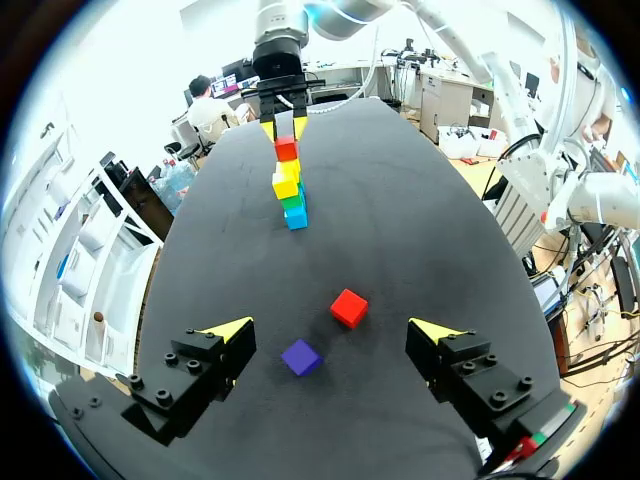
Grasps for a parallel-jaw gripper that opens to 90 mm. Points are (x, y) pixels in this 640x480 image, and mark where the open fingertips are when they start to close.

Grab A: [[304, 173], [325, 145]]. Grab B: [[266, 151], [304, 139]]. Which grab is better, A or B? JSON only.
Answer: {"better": "B", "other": "misses"}

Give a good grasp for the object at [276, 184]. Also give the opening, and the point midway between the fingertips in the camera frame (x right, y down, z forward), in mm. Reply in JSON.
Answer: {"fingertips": [[268, 152], [304, 140]], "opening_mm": 58, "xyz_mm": [-68, -154, 298]}

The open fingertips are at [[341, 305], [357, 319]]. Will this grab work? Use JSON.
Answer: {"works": false, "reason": "too_narrow"}

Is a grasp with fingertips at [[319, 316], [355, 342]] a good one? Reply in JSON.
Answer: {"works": false, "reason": "slips"}

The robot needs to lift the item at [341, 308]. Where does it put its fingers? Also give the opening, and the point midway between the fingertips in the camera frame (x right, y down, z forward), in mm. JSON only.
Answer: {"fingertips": [[332, 300], [368, 323]], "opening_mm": 54, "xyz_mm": [24, 80, 242]}

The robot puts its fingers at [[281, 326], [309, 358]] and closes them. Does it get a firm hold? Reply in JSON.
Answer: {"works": false, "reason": "finger_hits_object"}

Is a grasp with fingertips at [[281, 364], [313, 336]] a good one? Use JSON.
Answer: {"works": true}

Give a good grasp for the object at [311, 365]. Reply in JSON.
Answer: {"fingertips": [[290, 343], [321, 374]]}

